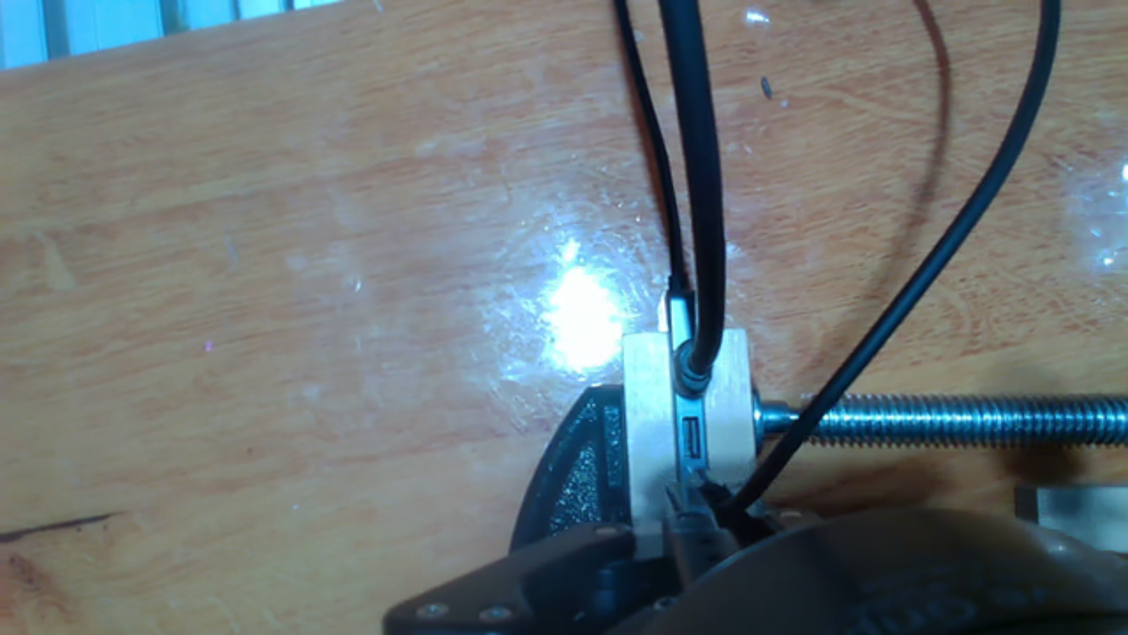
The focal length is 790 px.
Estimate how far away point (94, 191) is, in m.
0.286
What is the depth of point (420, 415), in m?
0.271
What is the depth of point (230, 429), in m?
0.274
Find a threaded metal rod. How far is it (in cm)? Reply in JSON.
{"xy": [871, 420], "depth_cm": 24.6}
